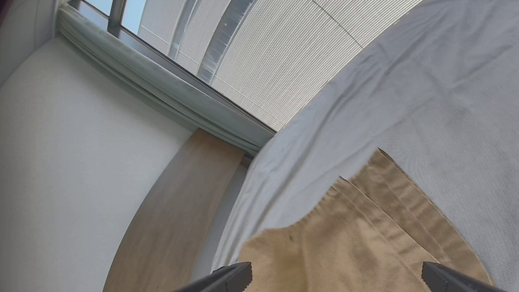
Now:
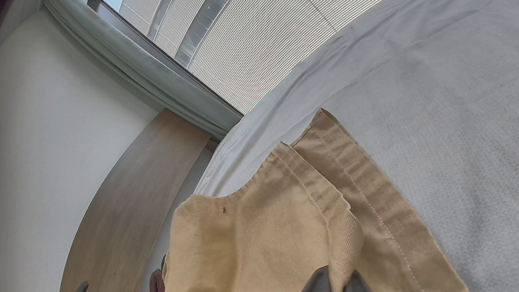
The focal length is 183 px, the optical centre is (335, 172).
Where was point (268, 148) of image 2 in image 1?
[323, 177]
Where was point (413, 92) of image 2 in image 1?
[463, 140]
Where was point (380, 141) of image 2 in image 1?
[439, 187]
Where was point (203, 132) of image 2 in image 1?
[237, 148]
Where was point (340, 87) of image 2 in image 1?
[388, 121]
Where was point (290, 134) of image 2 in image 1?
[345, 166]
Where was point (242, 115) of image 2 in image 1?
[275, 132]
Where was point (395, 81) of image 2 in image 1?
[444, 125]
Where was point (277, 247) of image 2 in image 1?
[359, 275]
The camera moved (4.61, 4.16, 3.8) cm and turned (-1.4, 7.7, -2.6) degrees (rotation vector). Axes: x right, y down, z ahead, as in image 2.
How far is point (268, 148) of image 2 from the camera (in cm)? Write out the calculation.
Match in image 1: (323, 177)
Lens distortion: small
With the camera's turn undone = (323, 177) rotated by (1.4, -7.7, 2.6) degrees = (298, 171)
Shift in x = 298 − 268 = 30 px
Pixels from centre = 298 − 335 = -37 px
Depth = (focal length × move right − pixels from centre × move ahead) / shift = (183 × 4.61 − (-37) × 3.8) / 30 = (843.63 − (-140.6)) / 30 = 984.23 / 30 = 32.8 cm
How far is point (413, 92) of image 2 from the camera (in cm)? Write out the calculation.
Match in image 1: (463, 140)
Lens distortion: too large to triangulate
Depth by eye ≈ 15.7 cm
